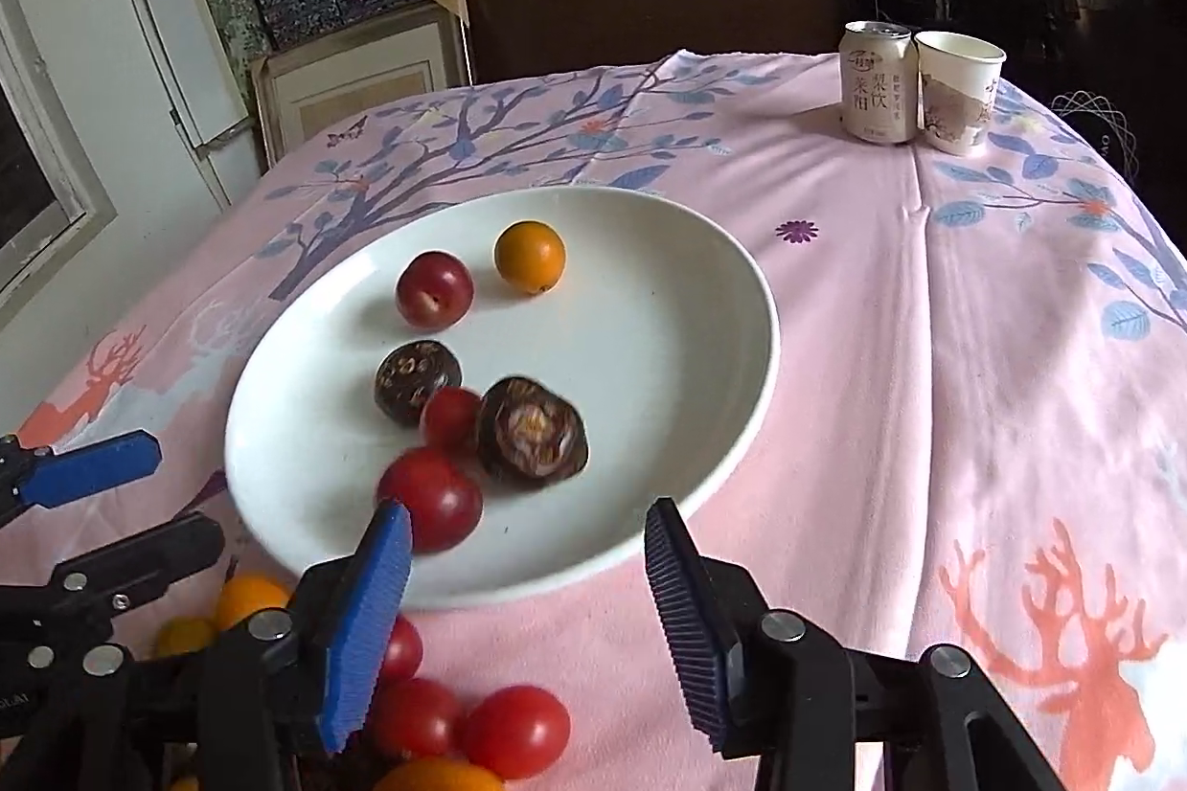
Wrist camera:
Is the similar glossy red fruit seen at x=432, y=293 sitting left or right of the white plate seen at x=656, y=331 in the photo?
left
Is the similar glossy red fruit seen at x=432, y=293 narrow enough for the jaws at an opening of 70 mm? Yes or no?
yes
